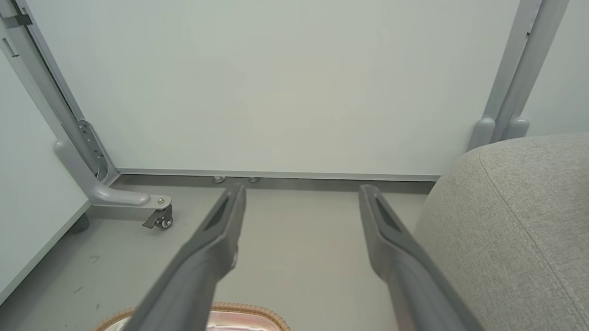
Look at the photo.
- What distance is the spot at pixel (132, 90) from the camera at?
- 65.5 centimeters.
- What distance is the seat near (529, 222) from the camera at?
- 25.6 centimeters.
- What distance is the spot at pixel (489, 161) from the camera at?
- 33.7 centimeters.
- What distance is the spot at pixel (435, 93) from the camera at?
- 57.7 centimeters.
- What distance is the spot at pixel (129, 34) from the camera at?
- 57.6 centimeters.
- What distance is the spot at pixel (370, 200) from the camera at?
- 9.9 centimeters.
